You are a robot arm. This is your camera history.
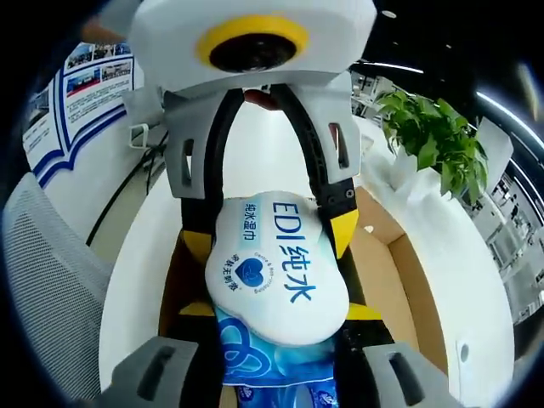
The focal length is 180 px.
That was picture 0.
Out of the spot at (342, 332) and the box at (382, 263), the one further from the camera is the box at (382, 263).
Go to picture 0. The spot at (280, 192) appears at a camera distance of 13 centimetres.
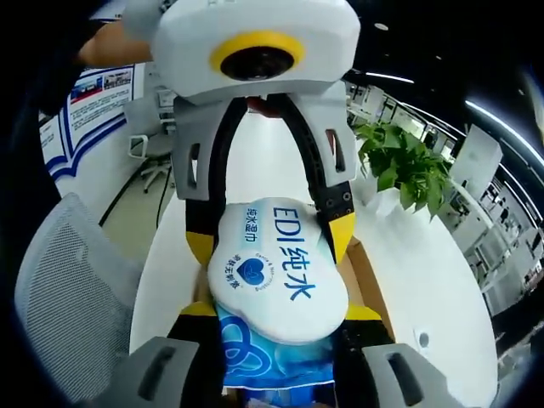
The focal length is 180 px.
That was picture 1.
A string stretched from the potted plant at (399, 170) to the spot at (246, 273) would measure 50 centimetres.
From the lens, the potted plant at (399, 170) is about 41 centimetres away.
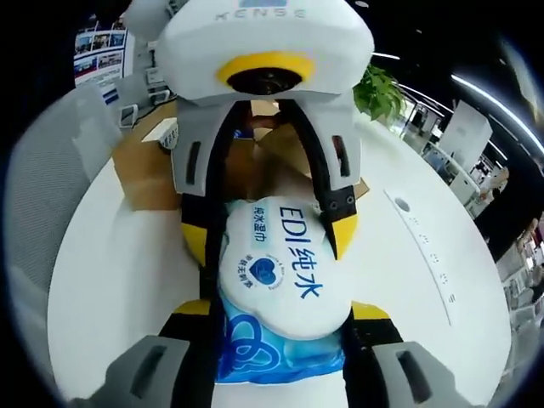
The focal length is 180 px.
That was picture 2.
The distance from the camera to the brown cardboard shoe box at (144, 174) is 14 centimetres.
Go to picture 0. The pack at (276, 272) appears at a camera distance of 9 centimetres.
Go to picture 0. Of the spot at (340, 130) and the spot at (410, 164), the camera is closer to the spot at (340, 130).
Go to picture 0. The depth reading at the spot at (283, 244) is 10 centimetres.
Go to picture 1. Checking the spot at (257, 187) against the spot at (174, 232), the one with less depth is the spot at (174, 232).
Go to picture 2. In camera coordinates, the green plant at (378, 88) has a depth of 39 centimetres.
